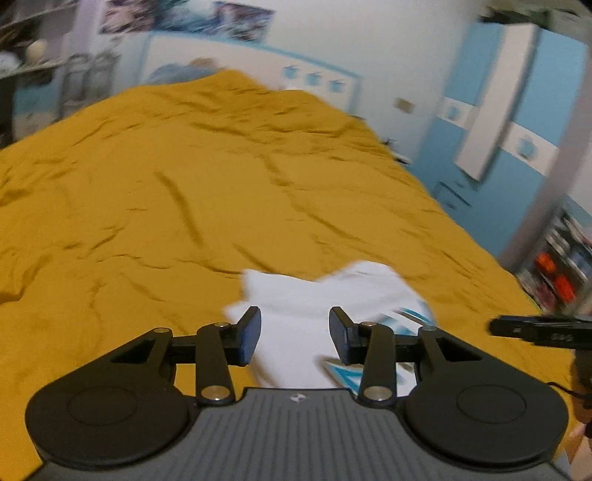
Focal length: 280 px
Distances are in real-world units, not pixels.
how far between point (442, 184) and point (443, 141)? 37.2 centimeters
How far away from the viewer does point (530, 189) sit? 115.1 centimeters
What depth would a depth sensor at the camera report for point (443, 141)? 189.1 centimeters
